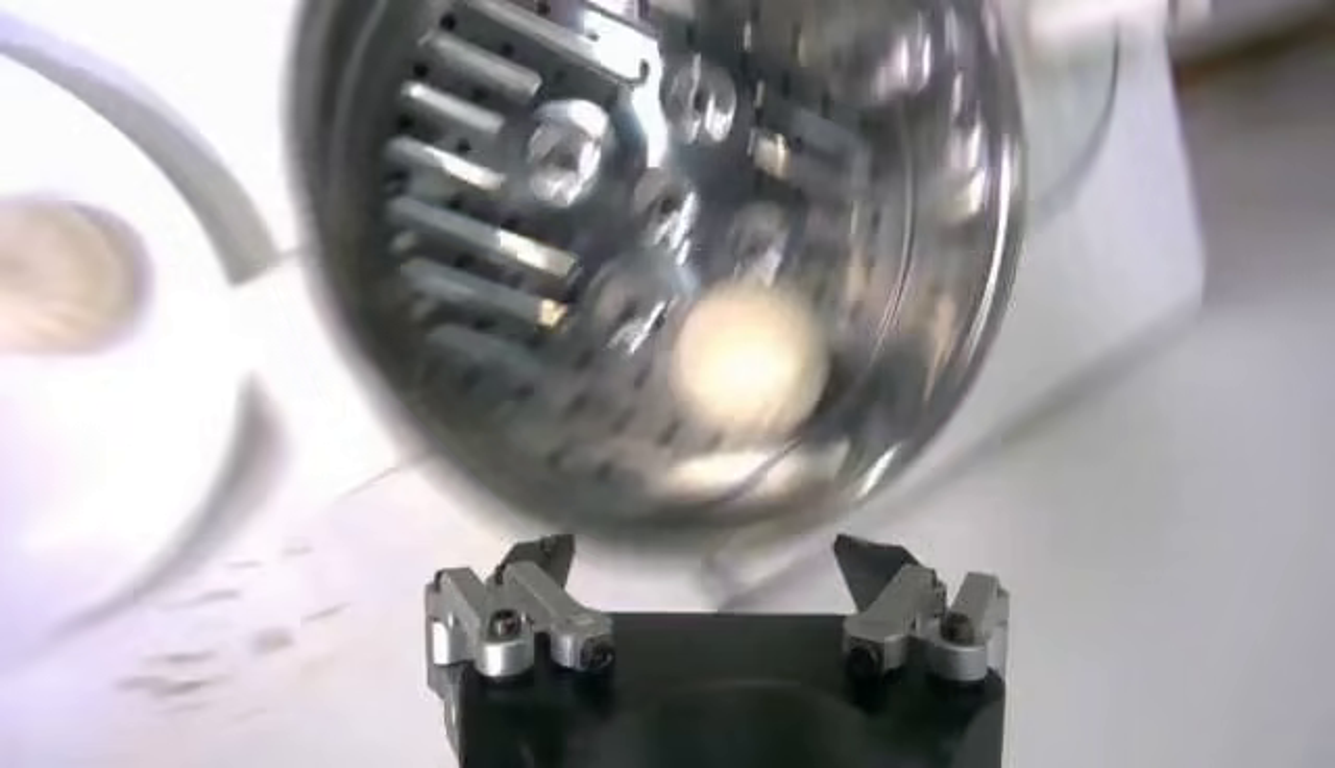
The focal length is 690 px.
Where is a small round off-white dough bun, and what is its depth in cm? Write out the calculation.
Position in the image: (67, 259)
Edges: (68, 205), (68, 351)
Apparent span = 351 - 205 = 146 px
Real span: about 7.9 cm
Depth = focal length * real span / apparent span = 690 * 7.9 / 146 = 37.3 cm
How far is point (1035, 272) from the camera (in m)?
0.616
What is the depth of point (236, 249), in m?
0.394
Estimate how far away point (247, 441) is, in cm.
40.7
